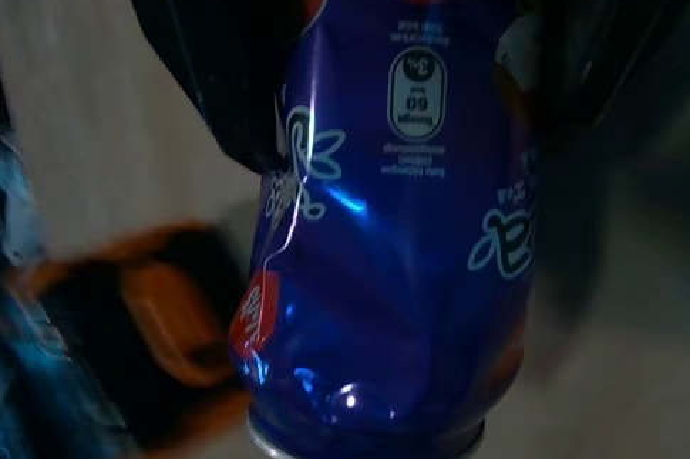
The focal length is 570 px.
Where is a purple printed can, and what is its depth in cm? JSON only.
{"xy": [380, 319], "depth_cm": 7.3}
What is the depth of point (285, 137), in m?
0.08
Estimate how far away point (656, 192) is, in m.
0.09
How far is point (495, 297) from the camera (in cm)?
7.6
